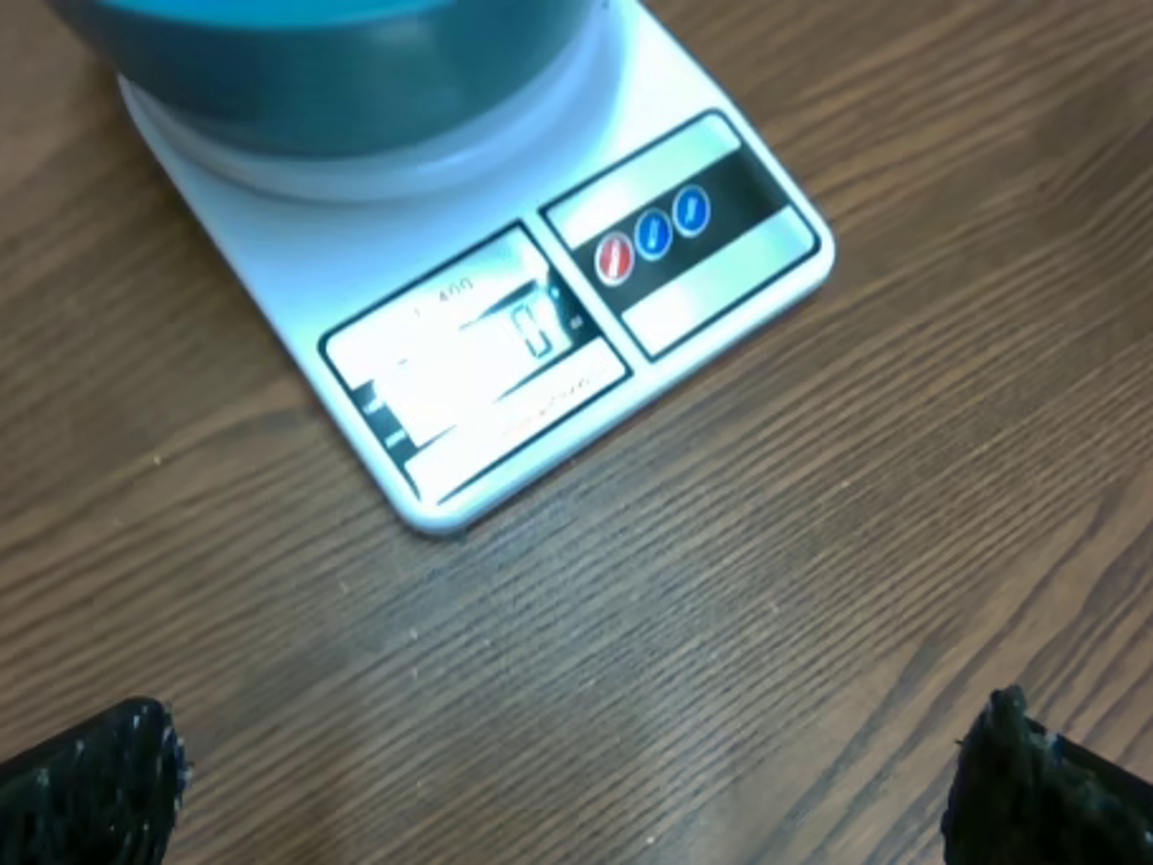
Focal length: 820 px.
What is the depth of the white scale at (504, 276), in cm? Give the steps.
Actual size ≈ 15.0 cm
Edges: (271, 322), (678, 48)
Size in pixels = sqrt((678 - 271)^2 + (322 - 48)^2) = 491 px
Depth = focal length * actual size / size in pixels = 820 * 15.0 / 491 = 25.1 cm
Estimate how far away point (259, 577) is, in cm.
21.9
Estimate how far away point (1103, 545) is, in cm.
23.8
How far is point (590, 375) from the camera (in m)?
0.226
